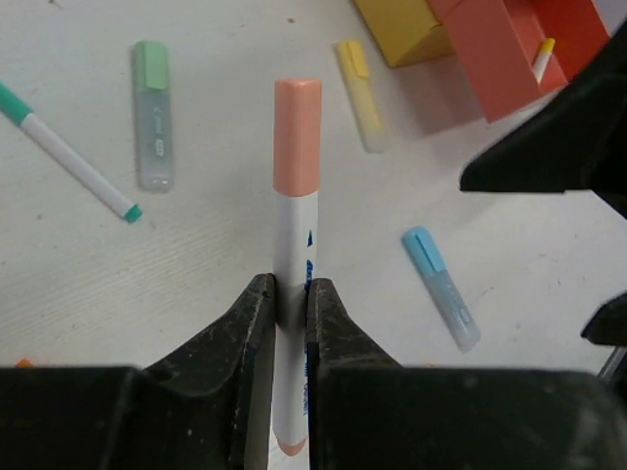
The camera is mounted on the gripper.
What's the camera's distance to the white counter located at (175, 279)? around 32.9 centimeters
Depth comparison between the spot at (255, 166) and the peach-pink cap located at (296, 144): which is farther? the spot at (255, 166)
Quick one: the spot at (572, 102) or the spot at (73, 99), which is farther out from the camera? the spot at (73, 99)
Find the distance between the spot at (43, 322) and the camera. around 28.2 centimeters
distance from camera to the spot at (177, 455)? around 5.4 centimeters
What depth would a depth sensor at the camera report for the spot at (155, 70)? around 35.3 centimeters
